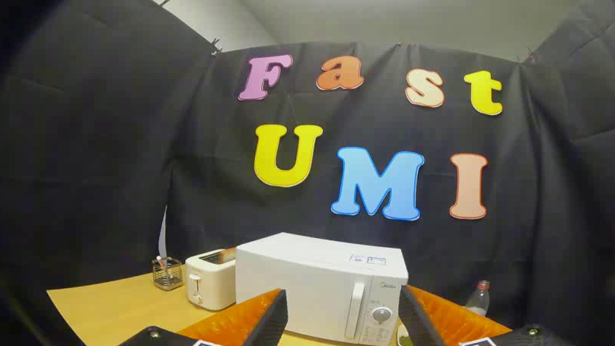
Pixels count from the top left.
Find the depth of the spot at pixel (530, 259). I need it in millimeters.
About 648 millimeters.
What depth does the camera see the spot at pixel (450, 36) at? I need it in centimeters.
Close to 197 centimeters.
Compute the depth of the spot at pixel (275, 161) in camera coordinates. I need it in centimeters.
108 centimeters from the camera.
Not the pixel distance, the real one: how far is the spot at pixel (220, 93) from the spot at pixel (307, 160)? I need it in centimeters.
Roughly 70 centimeters.
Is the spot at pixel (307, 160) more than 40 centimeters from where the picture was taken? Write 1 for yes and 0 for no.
1
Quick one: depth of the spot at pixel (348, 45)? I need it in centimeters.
Maybe 116 centimeters.
